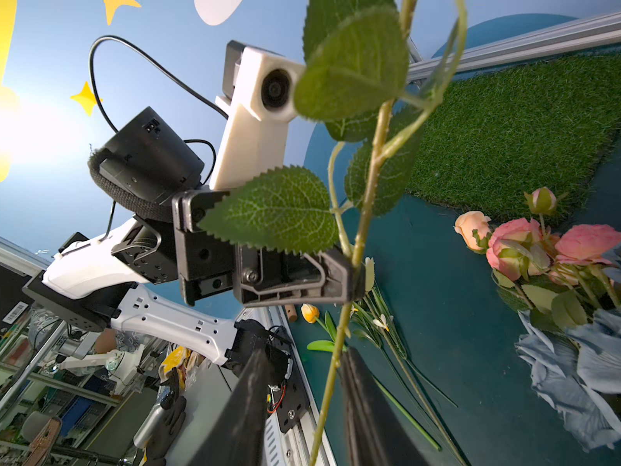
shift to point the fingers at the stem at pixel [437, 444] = Right by 16.2 cm; down by 27.2 cm
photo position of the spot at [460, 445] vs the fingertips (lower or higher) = Lower
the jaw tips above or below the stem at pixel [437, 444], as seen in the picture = Above
